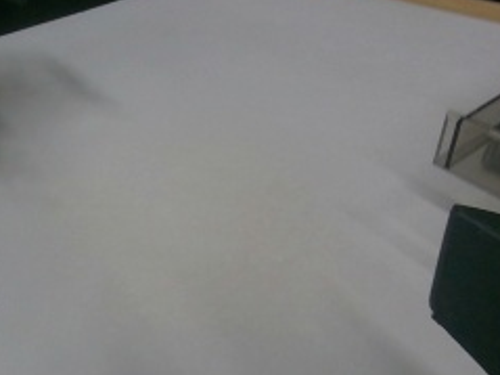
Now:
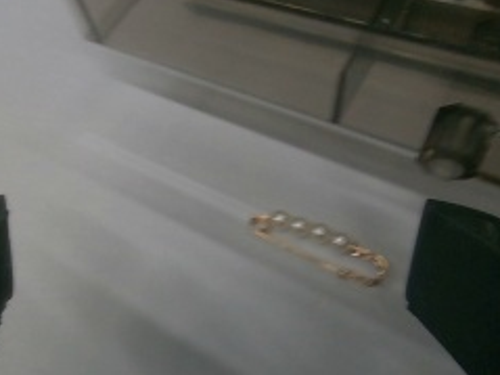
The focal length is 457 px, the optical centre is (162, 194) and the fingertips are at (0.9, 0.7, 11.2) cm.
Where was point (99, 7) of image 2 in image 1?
[463, 146]
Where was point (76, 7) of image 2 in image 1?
[448, 145]
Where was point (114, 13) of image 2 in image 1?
[464, 150]
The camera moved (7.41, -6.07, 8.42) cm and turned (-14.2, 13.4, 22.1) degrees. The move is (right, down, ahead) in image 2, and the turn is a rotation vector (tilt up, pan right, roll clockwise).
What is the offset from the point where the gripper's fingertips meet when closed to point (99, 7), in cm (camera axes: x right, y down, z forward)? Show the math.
Same point in image 1: (463, 146)
Lens distortion: small
Corrected for the turn = (463, 146) rotated by (14.2, -13.4, -22.1) degrees = (289, -49)
Disparity in x = 289 − 99 = 190 px
Pixels from centre = 289 − 162 = 127 px
Depth = (focal length × move right − pixels from centre × move ahead) / disparity = (457 × 7.41 − 127 × 8.42) / 190 = (3386.37 − 1069.34) / 190 = 2317.03 / 190 = 12.2 cm
Right of the camera = (x − centre x) × depth / focal length = (99 − 162) × 12.2 / 457 = -1.7 cm
Down from the camera = (y − centre y) × depth / focal length = (7 − 194) × 12.2 / 457 = -5.0 cm
From the fingertips = (right, down, depth) − fingertips = (-1.7, -5.0, 12.2) − (0.9, 0.7, 11.2) = (-2.6, -5.7, 1.0) cm
Would the fingertips close on that exact spot? no
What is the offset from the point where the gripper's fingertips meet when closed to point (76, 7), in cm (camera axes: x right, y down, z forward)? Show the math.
Same point in image 1: (448, 145)
Lens distortion: small
Corrected for the turn = (448, 145) rotated by (14.2, -13.4, -22.1) degrees = (277, -46)
Disparity in x = 277 − 76 = 201 px
Pixels from centre = 277 − 162 = 115 px
Depth = (focal length × move right − pixels from centre × move ahead) / disparity = (457 × 7.41 − 115 × 8.42) / 201 = (3386.37 − 968.3) / 201 = 2418.07 / 201 = 12.0 cm
Right of the camera = (x − centre x) × depth / focal length = (76 − 162) × 12.0 / 457 = -2.3 cm
Down from the camera = (y − centre y) × depth / focal length = (7 − 194) × 12.0 / 457 = -4.9 cm
From the fingertips = (right, down, depth) − fingertips = (-2.3, -4.9, 12.0) − (0.9, 0.7, 11.2) = (-3.2, -5.6, 0.8) cm
Would the fingertips close on that exact spot? no
